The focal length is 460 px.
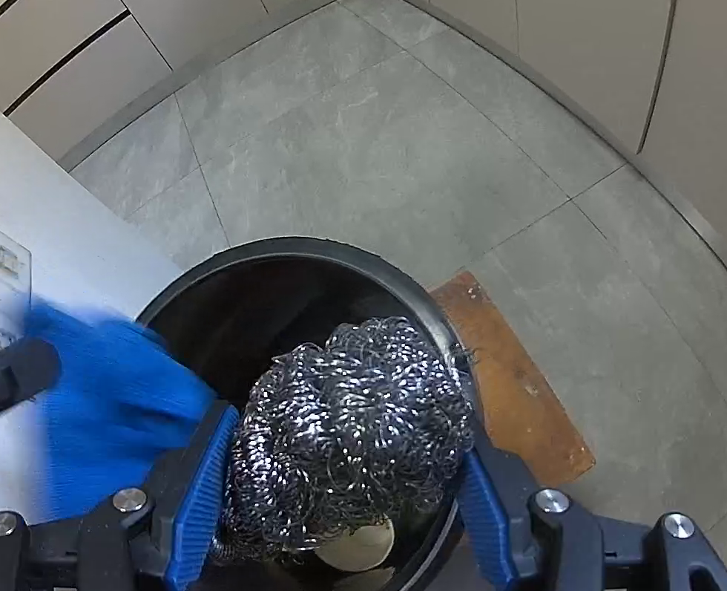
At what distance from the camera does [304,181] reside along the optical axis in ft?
3.903

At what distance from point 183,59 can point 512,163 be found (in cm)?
129.0

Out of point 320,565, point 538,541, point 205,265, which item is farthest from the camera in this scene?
point 320,565

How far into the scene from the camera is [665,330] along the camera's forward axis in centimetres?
78.9

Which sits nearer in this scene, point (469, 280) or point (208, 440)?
point (208, 440)

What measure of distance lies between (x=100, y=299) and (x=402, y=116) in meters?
0.962

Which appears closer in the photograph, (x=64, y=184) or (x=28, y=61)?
(x=64, y=184)

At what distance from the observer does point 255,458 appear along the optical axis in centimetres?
9.4

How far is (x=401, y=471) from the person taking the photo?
88 mm

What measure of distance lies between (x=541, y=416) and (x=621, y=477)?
1.599 ft

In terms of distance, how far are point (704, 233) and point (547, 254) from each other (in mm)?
387

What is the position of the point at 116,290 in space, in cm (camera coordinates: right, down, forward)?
(-34.3, -0.6, 56.9)

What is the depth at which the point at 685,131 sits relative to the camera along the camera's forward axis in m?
0.683

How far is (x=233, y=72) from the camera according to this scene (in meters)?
1.530

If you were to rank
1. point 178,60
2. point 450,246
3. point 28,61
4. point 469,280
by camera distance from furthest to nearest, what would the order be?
point 178,60, point 28,61, point 450,246, point 469,280

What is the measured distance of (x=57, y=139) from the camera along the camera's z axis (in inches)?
56.98

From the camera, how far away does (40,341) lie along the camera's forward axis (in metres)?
0.118

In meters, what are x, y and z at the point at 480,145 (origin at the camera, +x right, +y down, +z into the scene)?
(0.301, -0.378, 1.093)

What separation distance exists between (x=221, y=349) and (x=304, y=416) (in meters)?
0.250

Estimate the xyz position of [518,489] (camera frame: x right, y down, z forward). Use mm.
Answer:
(30, 37, 79)

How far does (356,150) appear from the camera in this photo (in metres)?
1.191

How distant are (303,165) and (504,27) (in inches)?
26.82

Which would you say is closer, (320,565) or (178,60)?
(320,565)
